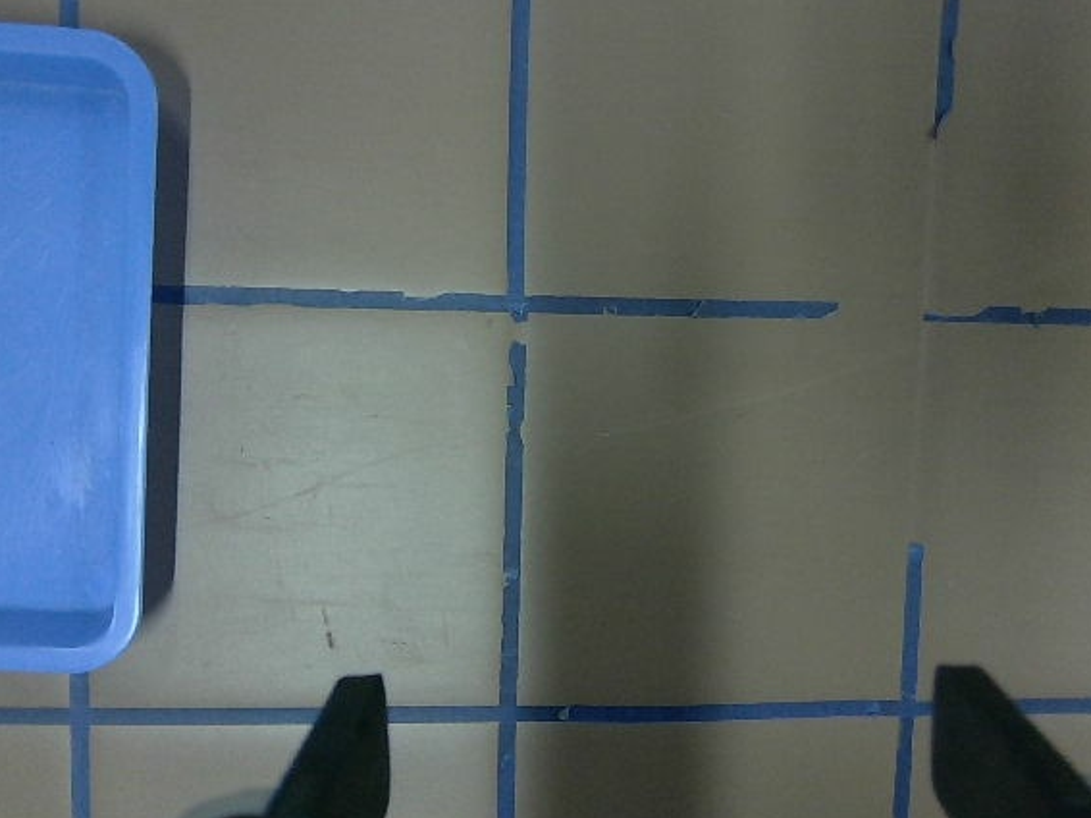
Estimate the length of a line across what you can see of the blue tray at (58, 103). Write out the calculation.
Real span ≈ 33.1 cm
Opposite edges: (58, 27), (58, 670)
Span in pixels = 670 - 27 = 643 px
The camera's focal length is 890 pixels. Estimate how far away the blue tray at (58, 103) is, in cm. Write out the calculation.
Distance from the camera = focal length * real span / span in pixels = 890 * 33.1 / 643 = 45.8 cm
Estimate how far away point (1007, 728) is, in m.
0.123
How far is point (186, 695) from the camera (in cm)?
50.5
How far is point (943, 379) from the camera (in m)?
0.526
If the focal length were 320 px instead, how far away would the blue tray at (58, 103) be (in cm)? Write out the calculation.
Distance from the camera = focal length * real span / span in pixels = 320 * 33.1 / 643 = 16.5 cm
